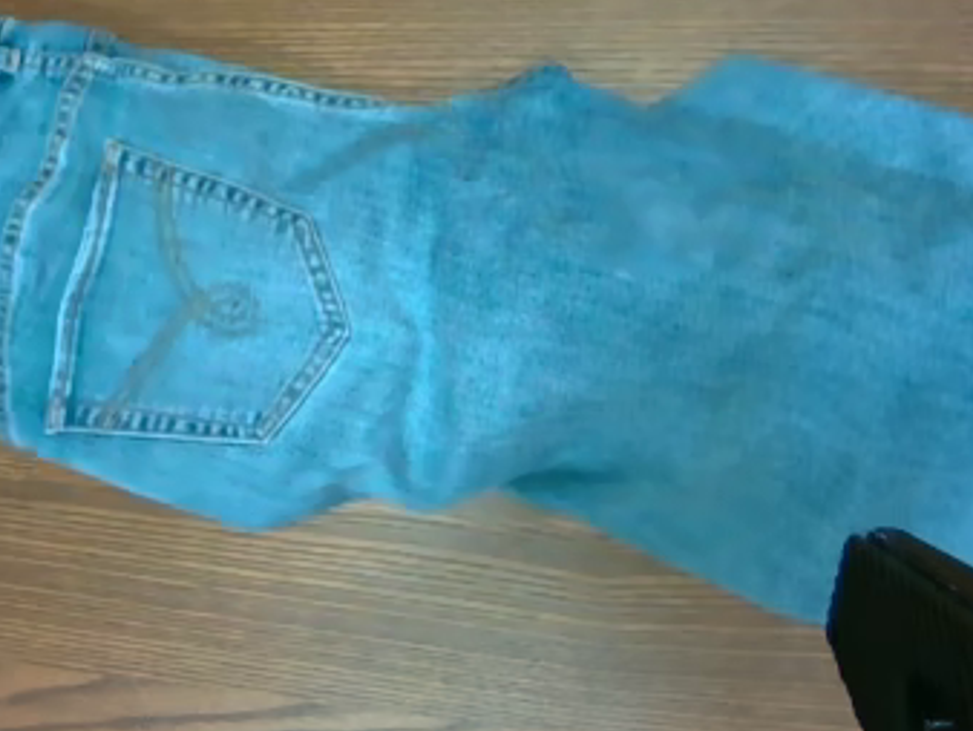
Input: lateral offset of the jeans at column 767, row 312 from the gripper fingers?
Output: Just about 16.0 cm right.
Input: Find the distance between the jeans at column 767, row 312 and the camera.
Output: The depth is 40.8 cm.
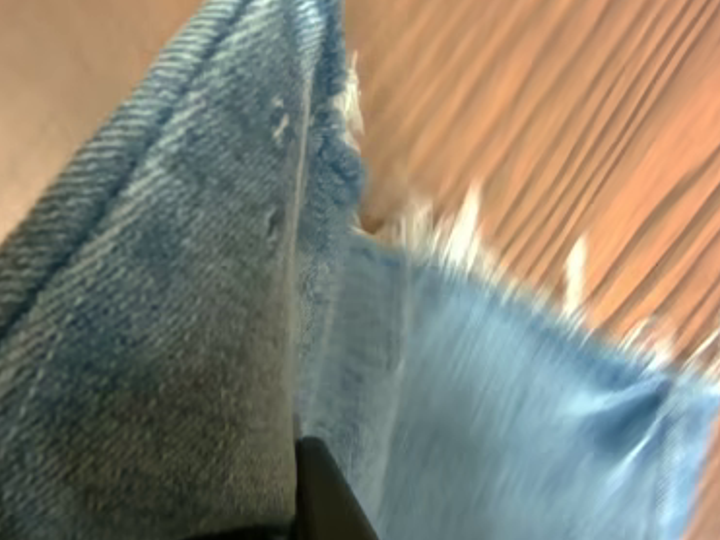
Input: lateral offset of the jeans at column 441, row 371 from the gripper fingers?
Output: Just about 5.3 cm right.
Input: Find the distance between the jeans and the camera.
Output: The depth is 20.5 cm.
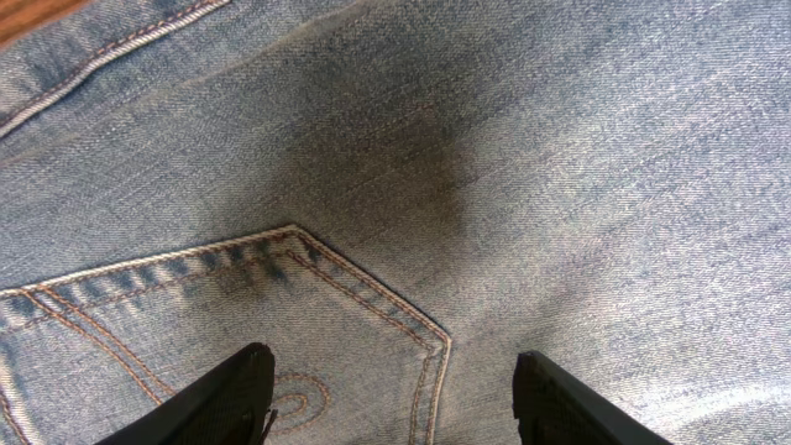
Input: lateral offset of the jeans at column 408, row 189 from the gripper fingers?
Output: Just about 0.4 cm right.
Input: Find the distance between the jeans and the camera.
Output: The depth is 12.5 cm.
